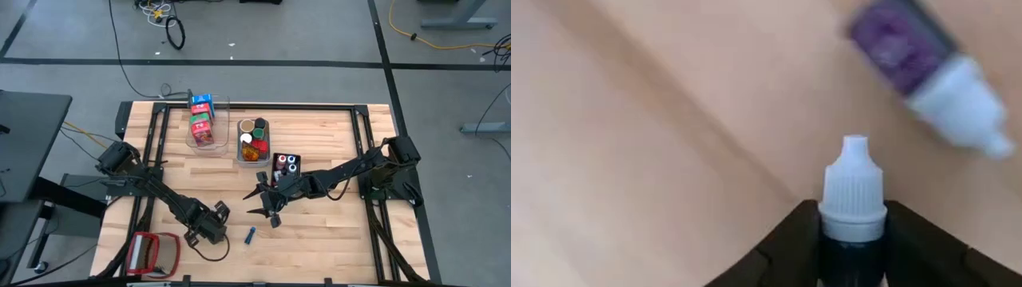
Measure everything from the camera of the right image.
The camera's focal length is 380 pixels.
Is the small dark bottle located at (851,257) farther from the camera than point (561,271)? No.
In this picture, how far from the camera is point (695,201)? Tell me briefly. Point (695,201) appears at a camera distance of 4.6 inches.
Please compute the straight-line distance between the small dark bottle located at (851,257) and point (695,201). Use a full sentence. The real-world distance between the small dark bottle located at (851,257) and point (695,201) is approximately 2.0 inches.
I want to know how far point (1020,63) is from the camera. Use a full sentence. Judging by eye, point (1020,63) is 3.4 inches from the camera.
